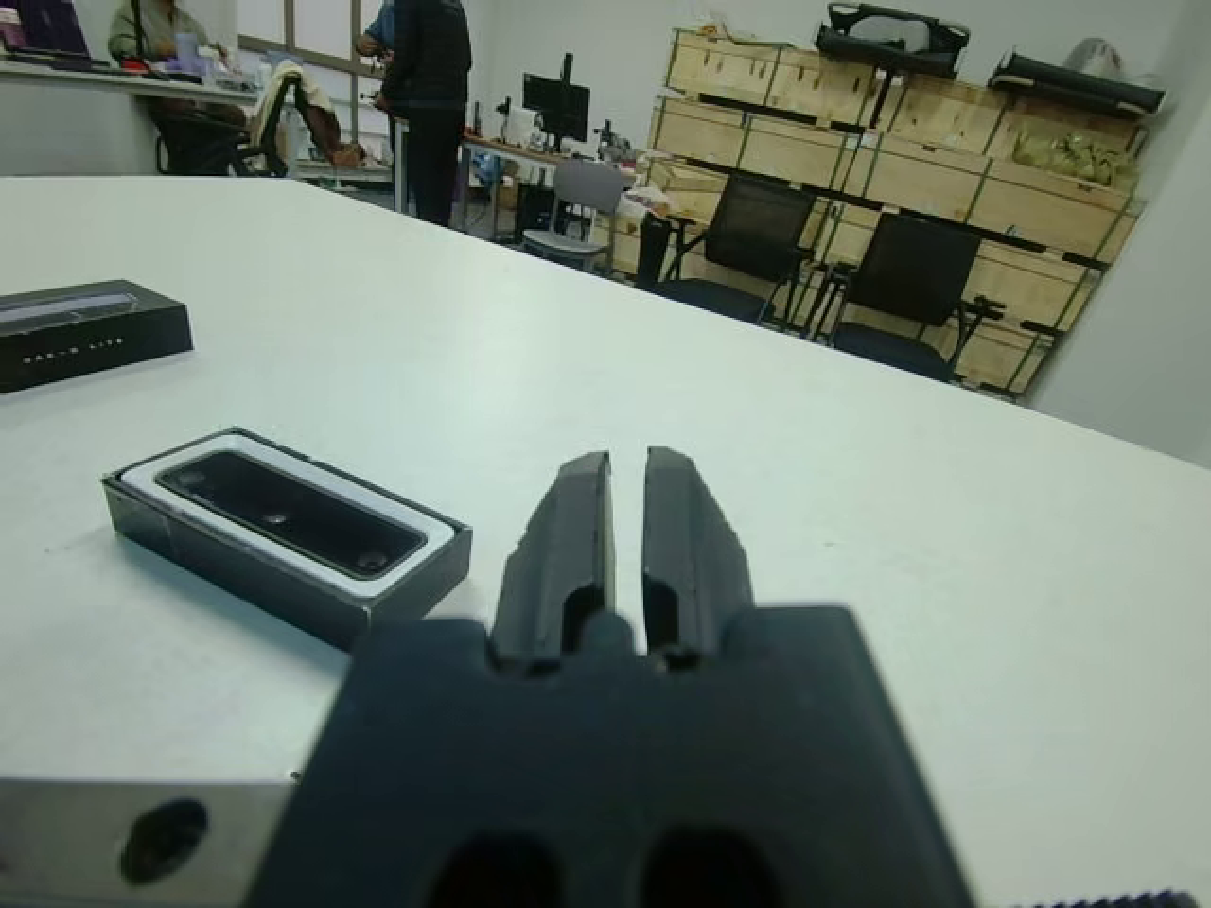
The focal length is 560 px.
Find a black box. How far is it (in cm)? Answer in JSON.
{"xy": [279, 528], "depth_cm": 17.3}
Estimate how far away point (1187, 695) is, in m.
0.23
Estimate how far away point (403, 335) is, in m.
0.39
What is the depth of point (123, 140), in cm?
249.9
